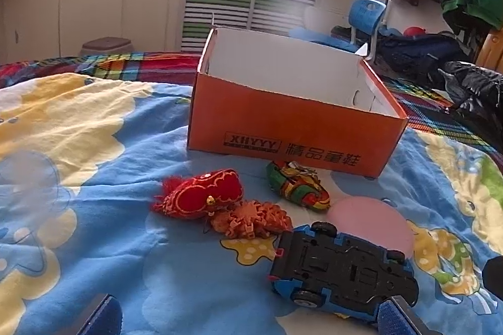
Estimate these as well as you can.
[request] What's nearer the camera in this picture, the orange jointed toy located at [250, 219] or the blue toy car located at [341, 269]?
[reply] The blue toy car
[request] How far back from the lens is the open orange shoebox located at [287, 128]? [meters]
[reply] About 0.297 meters
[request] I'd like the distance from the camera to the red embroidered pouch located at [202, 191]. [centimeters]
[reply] About 22.5 centimeters
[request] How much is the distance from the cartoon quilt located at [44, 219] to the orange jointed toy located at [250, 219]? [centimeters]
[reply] About 16.9 centimeters
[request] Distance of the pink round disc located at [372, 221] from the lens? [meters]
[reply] About 0.270 meters
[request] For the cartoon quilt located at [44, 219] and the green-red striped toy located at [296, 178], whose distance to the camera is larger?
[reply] The green-red striped toy
